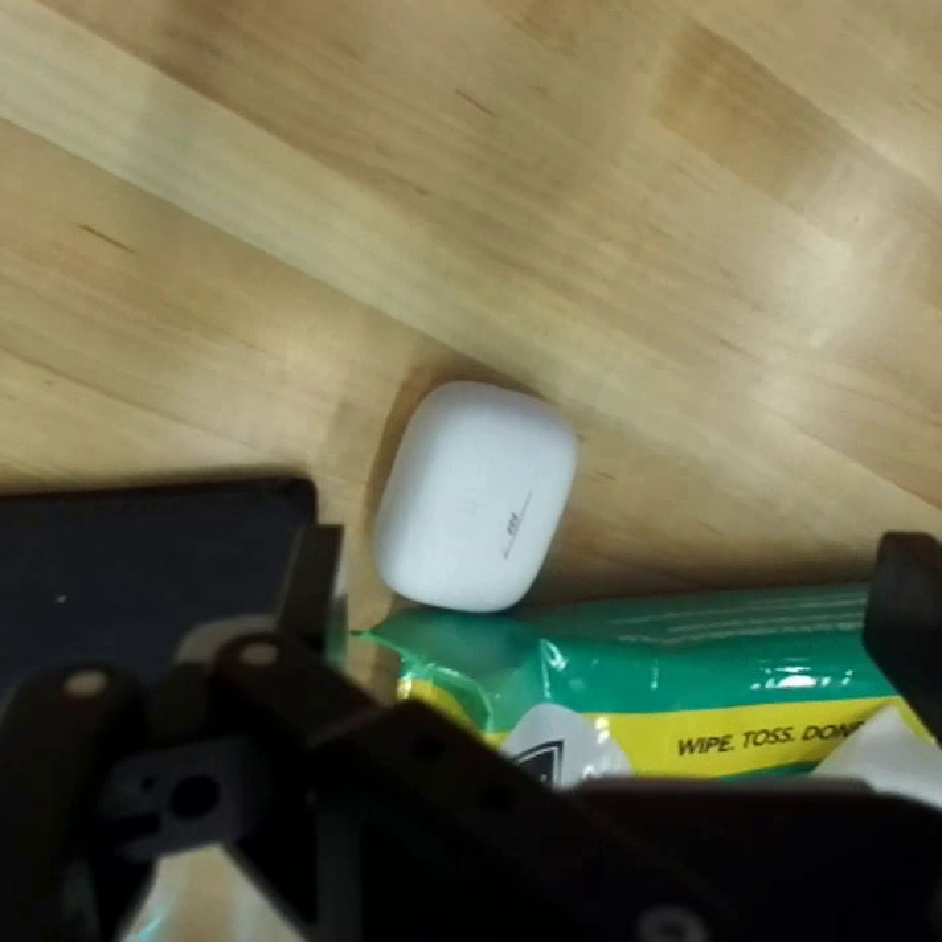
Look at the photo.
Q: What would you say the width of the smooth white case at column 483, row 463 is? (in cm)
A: 4.7 centimeters
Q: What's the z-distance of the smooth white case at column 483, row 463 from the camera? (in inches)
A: 9.8 inches
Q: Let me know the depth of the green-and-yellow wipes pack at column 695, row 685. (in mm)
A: 266 millimeters
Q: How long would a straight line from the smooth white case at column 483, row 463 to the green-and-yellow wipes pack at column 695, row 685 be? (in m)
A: 0.086 meters
